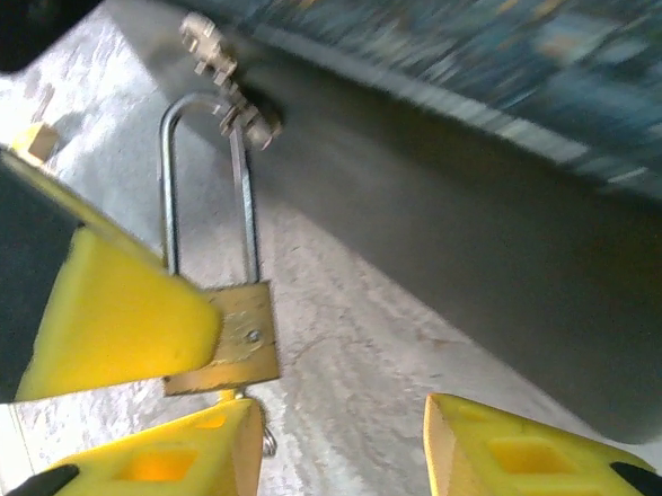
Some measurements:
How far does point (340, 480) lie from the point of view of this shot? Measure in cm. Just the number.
15.3
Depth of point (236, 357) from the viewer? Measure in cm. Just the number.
10.9
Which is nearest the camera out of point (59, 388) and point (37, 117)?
point (59, 388)
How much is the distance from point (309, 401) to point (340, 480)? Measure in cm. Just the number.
3.0
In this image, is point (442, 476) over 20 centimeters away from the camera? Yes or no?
no
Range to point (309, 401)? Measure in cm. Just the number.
17.1
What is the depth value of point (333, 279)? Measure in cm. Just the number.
19.1
